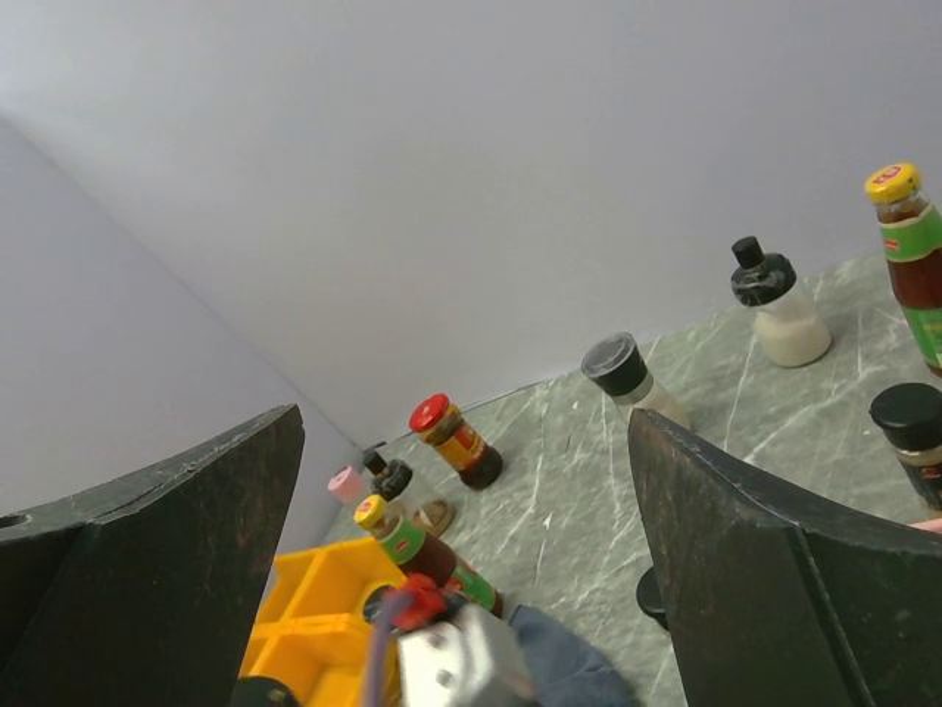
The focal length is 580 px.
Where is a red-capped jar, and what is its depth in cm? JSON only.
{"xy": [436, 420], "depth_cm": 75.8}
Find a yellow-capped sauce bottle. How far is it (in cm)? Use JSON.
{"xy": [910, 221], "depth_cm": 41.6}
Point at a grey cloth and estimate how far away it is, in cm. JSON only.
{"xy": [574, 676], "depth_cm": 46.0}
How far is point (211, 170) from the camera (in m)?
0.878
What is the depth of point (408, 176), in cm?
78.5
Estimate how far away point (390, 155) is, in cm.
77.4
